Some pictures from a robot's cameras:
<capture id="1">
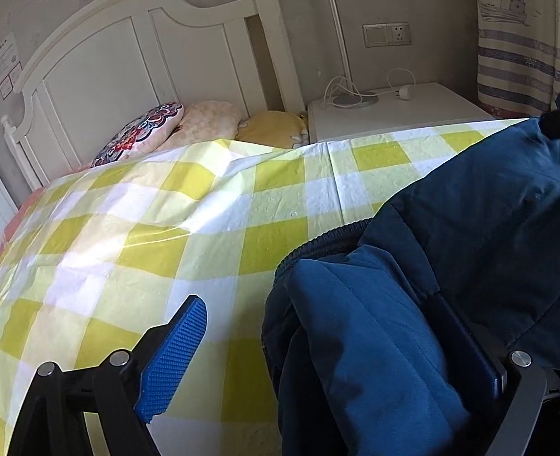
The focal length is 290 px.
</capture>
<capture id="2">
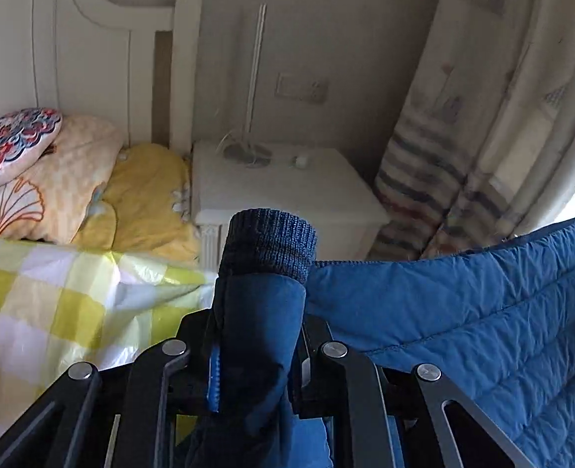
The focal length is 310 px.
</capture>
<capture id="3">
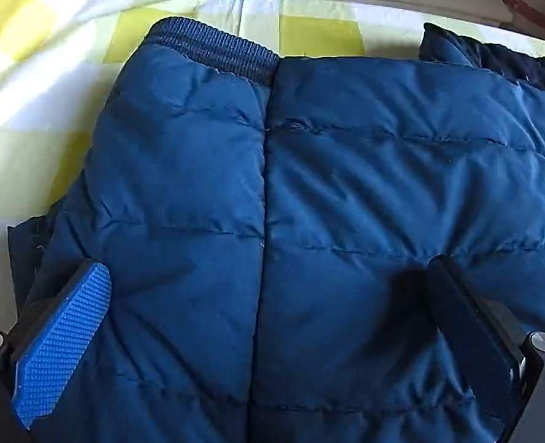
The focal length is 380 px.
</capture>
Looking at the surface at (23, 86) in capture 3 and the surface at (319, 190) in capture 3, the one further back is the surface at (23, 86) in capture 3.
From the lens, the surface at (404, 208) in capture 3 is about 4.7 inches away.
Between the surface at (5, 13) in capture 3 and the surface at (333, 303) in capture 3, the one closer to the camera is the surface at (333, 303) in capture 3.
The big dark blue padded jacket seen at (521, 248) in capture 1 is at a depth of 3.4 inches.
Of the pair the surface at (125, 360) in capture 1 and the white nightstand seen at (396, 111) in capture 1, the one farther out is the white nightstand seen at (396, 111) in capture 1.
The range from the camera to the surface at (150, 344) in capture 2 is 11.0 inches.
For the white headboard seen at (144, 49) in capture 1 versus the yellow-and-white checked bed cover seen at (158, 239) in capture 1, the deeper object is the white headboard.
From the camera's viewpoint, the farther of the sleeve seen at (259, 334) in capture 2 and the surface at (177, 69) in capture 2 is the surface at (177, 69) in capture 2.
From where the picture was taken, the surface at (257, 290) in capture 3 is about 4.3 inches away.
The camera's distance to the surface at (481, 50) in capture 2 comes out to 23.8 inches.
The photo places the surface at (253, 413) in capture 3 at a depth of 3.9 inches.
